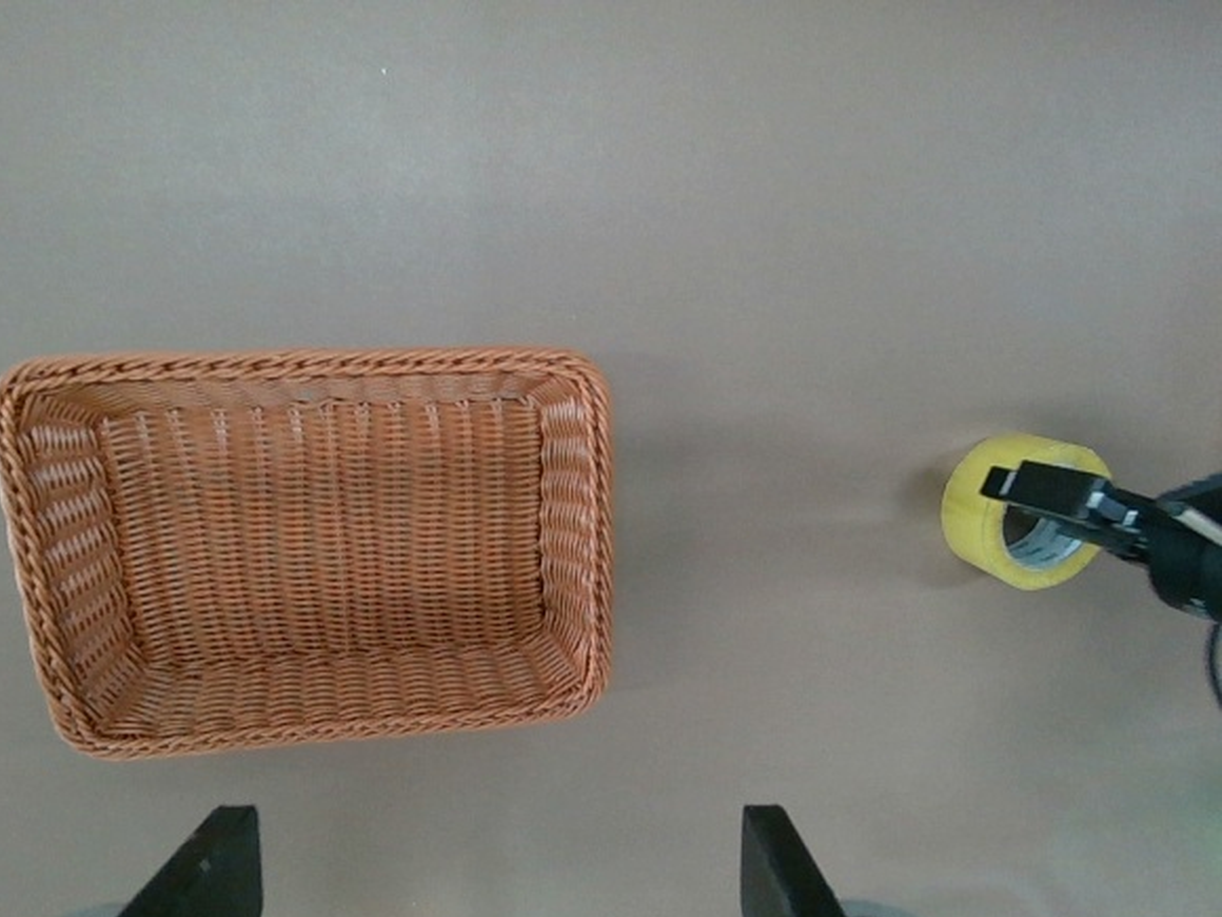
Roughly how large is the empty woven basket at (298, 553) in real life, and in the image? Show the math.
Physical span ≈ 34.2 cm
Edges: (14, 561), (612, 538)
Span in pixels = sqrt((612 - 14)^2 + (561 - 538)^2) = 598 px
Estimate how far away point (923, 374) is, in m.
0.584
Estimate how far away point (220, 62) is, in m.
0.457
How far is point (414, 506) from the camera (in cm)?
54.2
